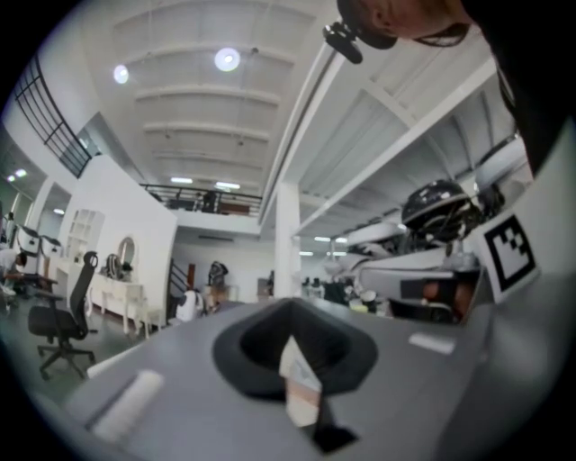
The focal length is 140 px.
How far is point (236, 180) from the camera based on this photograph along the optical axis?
6.92m

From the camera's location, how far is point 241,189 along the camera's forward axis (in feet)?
22.65

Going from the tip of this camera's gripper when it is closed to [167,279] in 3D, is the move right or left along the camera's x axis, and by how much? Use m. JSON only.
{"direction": "left", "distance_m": 2.096}

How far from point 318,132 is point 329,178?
1.07 meters

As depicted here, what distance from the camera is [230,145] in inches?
195.82

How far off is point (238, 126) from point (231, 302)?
5.86 metres

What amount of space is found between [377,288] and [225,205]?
464.7 cm

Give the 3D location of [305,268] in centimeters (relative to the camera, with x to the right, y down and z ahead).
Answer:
(73.1, 172.3, 588.9)

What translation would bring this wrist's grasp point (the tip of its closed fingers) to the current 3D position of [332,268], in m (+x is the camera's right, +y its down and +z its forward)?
(0.214, 0.144, 0.551)

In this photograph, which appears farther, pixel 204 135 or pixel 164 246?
pixel 204 135

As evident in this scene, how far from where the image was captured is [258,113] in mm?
3957

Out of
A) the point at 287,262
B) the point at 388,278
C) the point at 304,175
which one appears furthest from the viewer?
the point at 304,175

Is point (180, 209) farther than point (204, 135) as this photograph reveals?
No

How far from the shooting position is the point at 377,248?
564 mm

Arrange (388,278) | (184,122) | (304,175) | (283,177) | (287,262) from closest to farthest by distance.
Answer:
(388,278) < (287,262) < (283,177) < (304,175) < (184,122)

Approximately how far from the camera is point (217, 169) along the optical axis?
19.744 feet

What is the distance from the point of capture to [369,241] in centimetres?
59.4

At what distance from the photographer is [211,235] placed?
13.795 feet

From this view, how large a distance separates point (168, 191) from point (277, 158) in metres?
4.33

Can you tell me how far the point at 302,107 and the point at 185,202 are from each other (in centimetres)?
447.3

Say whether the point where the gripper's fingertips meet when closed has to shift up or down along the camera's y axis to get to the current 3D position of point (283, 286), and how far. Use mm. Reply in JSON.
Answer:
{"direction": "down", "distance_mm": 541}

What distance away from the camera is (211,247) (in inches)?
173.76

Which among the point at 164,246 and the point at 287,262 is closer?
the point at 287,262

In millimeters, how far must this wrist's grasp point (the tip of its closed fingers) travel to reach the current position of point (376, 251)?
600

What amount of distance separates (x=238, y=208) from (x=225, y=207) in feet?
1.45

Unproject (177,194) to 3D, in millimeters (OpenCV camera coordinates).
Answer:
(-3682, -1201, 3658)

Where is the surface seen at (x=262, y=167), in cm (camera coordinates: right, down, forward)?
(-130.6, -308.8, 617.6)
